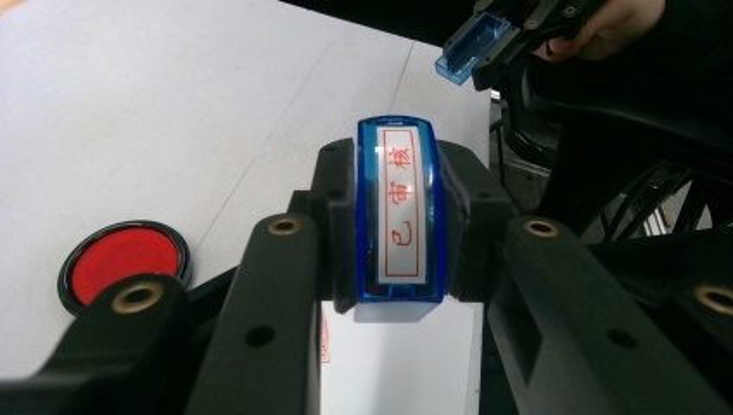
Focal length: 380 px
Query: Can you tell me whether the surface at [42, 338] or the blue stamp at pixel [398, 222] is closer to the camera? Format: JSON
Result: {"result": "blue stamp at pixel [398, 222]"}
Query: How far off is the surface at [408, 123] from whoever took this picture? [centimetres] Format: JSON
Result: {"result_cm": 10.4}
Query: From the camera's viewpoint, is the surface at [312, 85] closer in than the surface at [197, 332]? Format: JSON
Result: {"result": false}
Query: When you look at this picture and think about how far things are from the camera, which would you say is nearer, the surface at [230, 156] or the surface at [417, 187]? Format: JSON
Result: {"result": "surface at [417, 187]"}
Query: Please compute the straight-line distance between the surface at [42, 338] and the blue stamp at pixel [398, 222]. [centimetres] Format: JSON
Result: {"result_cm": 22.4}
Query: How far is the surface at [312, 85] located from the surface at [197, 332]? [centimetres] Format: JSON
Result: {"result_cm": 35.3}
Query: What depth does the camera see the surface at [50, 298] at? [centimetres] Format: JSON
Result: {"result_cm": 21.5}
Query: Could you tell me how far apart the surface at [230, 156] and the surface at [50, 298] really are? [centimetres] Format: JSON
Result: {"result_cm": 14.9}
